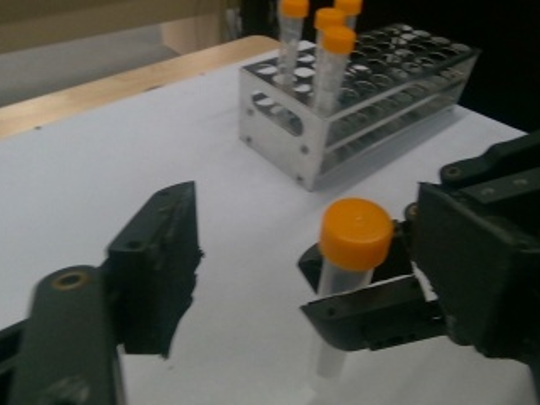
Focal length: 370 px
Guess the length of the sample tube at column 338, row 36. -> About 6.1 centimeters.
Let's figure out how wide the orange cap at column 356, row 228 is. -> About 2.1 centimeters.
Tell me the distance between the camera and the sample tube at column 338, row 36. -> About 23.7 centimeters.
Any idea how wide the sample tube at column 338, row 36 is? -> About 2.0 centimeters.
